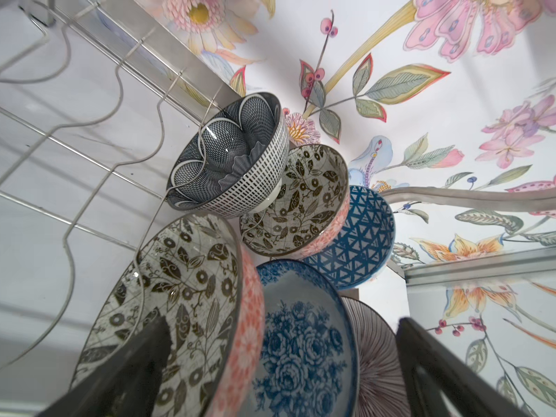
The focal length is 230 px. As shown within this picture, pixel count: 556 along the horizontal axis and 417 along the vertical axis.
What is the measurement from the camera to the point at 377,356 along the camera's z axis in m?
0.20

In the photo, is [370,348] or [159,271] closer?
[159,271]

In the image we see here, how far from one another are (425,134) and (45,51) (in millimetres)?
417

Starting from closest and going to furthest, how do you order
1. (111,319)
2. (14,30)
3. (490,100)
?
(111,319), (14,30), (490,100)

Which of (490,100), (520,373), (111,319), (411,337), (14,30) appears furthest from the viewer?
(520,373)

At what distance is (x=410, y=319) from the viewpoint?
89mm

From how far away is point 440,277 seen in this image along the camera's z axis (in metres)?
0.54

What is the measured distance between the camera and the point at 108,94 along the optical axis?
21.7 centimetres

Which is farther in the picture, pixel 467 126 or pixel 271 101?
pixel 467 126

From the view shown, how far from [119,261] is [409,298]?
62.5cm

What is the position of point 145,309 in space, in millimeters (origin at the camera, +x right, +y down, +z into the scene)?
(-90, 64, 163)

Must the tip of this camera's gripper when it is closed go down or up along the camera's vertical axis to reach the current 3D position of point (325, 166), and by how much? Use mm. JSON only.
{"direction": "up", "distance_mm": 87}

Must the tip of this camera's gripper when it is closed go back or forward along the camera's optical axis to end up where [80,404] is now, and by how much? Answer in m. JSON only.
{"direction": "back", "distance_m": 0.037}

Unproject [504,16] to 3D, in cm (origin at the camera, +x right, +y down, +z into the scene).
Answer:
(20.9, -16.5, 20.3)

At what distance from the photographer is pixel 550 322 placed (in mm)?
404

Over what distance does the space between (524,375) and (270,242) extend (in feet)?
1.67

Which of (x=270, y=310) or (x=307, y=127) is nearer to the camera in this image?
(x=270, y=310)

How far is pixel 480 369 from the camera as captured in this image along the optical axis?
1.453 ft

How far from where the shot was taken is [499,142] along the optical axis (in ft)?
0.98

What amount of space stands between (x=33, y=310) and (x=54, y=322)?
14 millimetres

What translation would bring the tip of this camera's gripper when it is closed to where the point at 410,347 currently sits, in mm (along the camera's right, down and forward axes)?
(49, 2, -9)

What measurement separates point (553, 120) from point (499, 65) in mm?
104

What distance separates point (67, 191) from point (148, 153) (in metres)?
0.07

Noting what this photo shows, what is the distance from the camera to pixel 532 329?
415mm

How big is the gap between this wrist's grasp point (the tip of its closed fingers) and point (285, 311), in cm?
11.7

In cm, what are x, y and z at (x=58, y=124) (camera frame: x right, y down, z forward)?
(-17.5, -6.4, 18.6)

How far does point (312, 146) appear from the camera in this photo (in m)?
0.24
